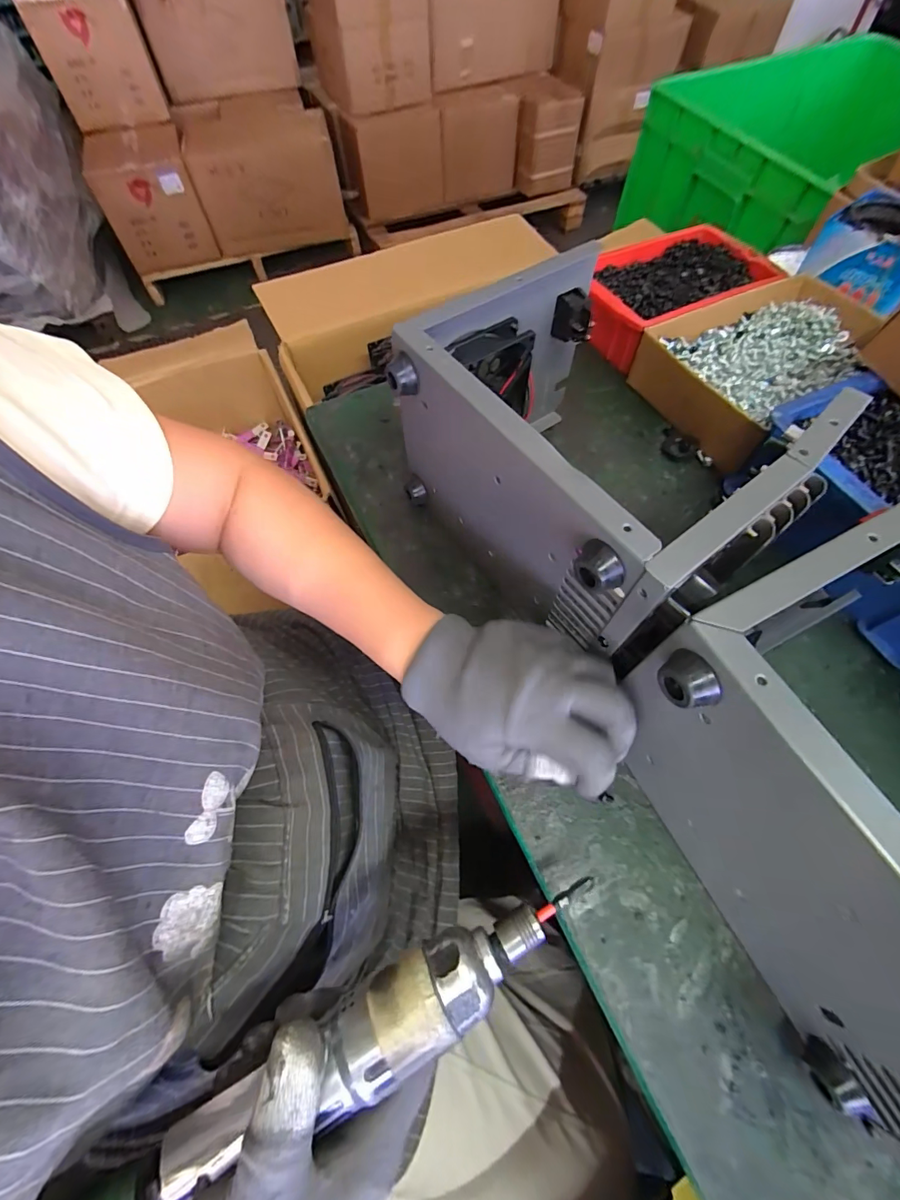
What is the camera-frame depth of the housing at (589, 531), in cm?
31.2
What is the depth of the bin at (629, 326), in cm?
49.4
